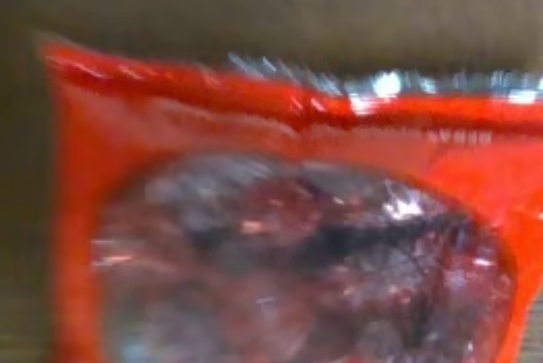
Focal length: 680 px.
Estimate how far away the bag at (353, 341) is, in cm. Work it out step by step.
True span ≈ 10.5 cm
Edge pixels: (58, 323), (515, 352)
Span in the image = sqrt((515 - 58)^2 + (352 - 323)^2) = 458 px
Distance = focal length * true span / span in the image = 680 * 10.5 / 458 = 15.6 cm
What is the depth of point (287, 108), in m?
0.146
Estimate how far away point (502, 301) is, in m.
0.140
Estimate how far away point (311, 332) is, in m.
0.147
